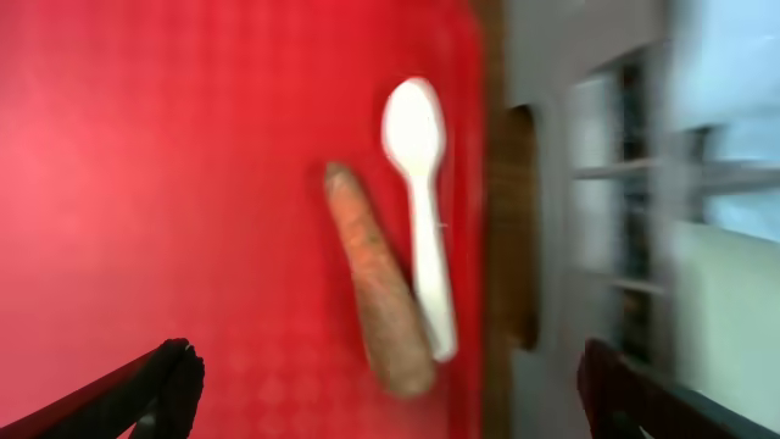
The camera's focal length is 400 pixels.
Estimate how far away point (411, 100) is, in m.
0.230
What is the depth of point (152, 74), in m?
0.205
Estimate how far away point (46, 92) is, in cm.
19.2
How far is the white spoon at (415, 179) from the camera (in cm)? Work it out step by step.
Actual size ≈ 13.8 cm
Opposite edges: (410, 79), (424, 317)
Size in pixels = √((424 - 410)² + (317 - 79)²) = 238 px
Depth = focal length × actual size / size in pixels = 400 × 13.8 / 238 = 23.2 cm
